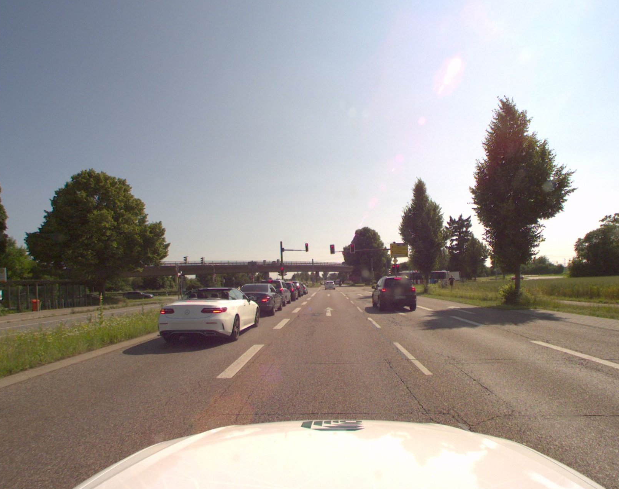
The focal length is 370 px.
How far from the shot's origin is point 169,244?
4679cm

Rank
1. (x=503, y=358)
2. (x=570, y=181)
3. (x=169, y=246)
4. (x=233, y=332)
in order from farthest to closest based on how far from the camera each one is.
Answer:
1. (x=169, y=246)
2. (x=570, y=181)
3. (x=233, y=332)
4. (x=503, y=358)

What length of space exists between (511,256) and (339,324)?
13.6m

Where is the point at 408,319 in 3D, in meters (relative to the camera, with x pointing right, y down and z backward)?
(3.77, 2.80, -13.65)

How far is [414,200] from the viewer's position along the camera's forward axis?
40429 mm

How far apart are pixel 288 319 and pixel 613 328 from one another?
10.5 meters

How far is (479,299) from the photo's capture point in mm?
22193

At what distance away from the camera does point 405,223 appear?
1537 inches

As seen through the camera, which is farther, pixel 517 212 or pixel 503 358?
pixel 517 212

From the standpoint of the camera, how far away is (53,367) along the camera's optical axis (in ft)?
22.0

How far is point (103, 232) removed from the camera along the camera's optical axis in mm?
38963

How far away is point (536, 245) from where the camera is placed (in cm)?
1955

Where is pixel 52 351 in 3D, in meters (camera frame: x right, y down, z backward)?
(-4.99, 2.09, -7.36)

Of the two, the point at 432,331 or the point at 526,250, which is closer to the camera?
the point at 432,331

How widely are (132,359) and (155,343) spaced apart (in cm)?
199

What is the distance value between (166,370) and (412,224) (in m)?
35.5

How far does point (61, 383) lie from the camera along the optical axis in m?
5.77

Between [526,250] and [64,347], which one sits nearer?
[64,347]

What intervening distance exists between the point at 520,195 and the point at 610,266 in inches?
2108

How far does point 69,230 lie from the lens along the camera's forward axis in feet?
124

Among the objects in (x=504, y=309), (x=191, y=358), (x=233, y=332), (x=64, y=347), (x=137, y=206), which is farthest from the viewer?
(x=137, y=206)

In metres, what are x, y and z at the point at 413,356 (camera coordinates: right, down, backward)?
(2.04, 2.15, -6.96)

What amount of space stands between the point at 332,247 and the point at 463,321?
1609 inches
